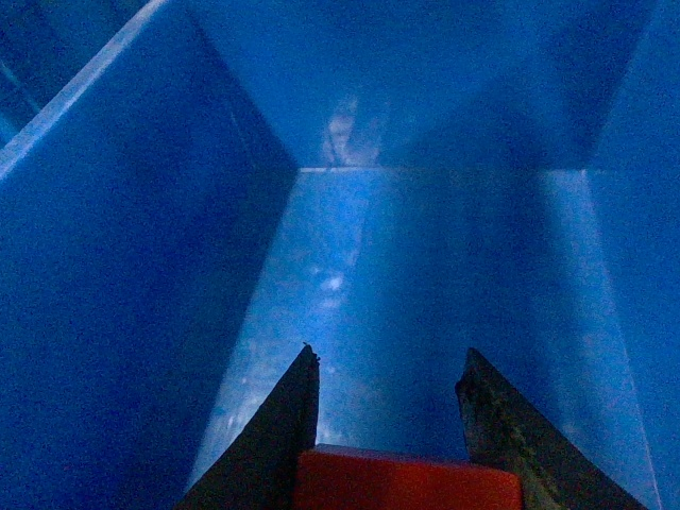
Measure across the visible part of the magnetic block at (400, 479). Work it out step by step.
Real span ≈ 3.5 cm
Endpoints: (298, 479), (519, 479)
Span in pixels = 519 − 298 = 221 px
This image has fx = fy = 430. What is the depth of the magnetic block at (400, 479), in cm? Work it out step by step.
Depth = focal length × real span ÷ span in pixels = 430 × 3.5 ÷ 221 = 6.8 cm
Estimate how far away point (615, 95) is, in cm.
30.8
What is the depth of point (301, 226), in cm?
38.0
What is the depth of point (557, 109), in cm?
32.5
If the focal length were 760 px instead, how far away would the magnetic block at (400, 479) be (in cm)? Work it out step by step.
Depth = focal length × real span ÷ span in pixels = 760 × 3.5 ÷ 221 = 12.0 cm
